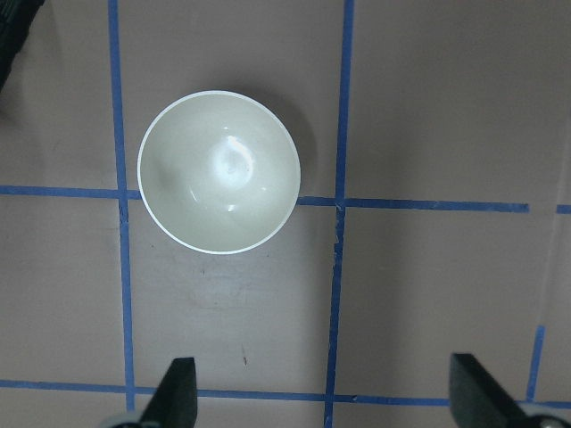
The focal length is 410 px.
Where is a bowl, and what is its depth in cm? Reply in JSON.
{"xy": [219, 174], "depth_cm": 45.0}
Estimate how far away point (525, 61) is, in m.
0.426
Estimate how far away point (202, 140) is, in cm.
43.2
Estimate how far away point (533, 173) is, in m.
0.447
